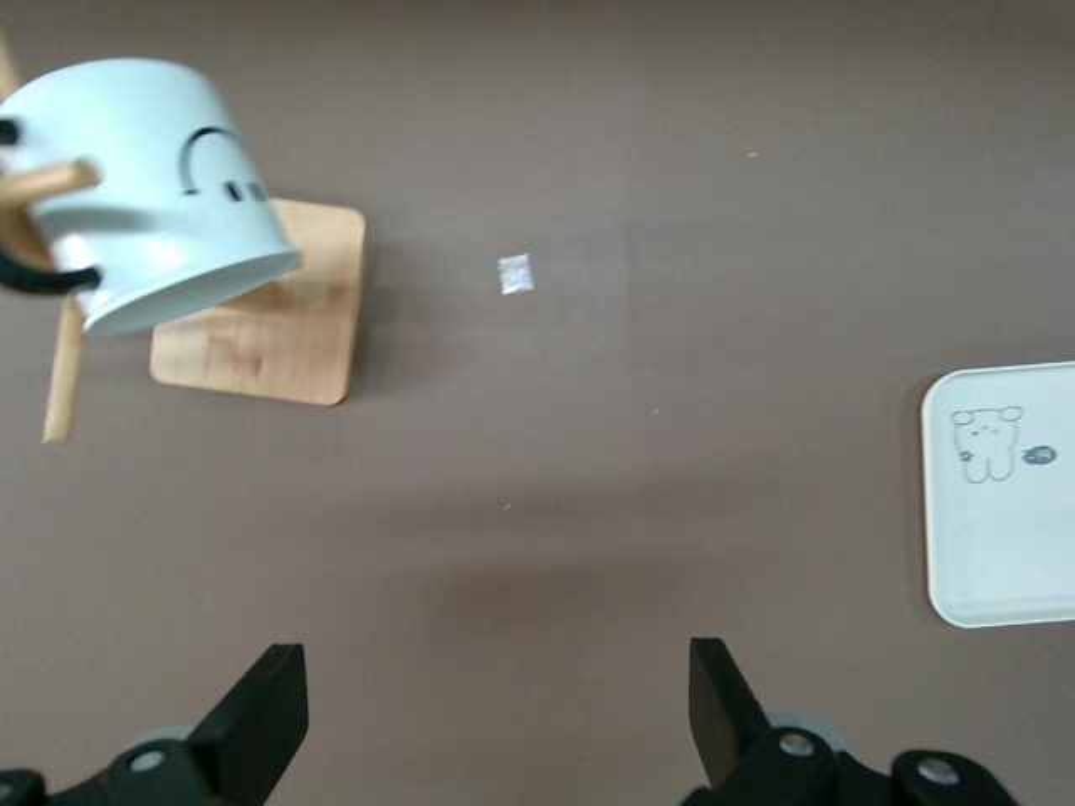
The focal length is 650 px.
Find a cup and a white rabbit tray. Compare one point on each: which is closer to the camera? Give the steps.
Cup: at (177, 234), depth ~ 25.9 cm
White rabbit tray: at (998, 427), depth ~ 54.3 cm
Compare the depths: 25.9 < 54.3
Answer: cup
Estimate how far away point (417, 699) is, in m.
0.557
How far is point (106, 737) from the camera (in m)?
0.559
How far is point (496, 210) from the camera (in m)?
0.532
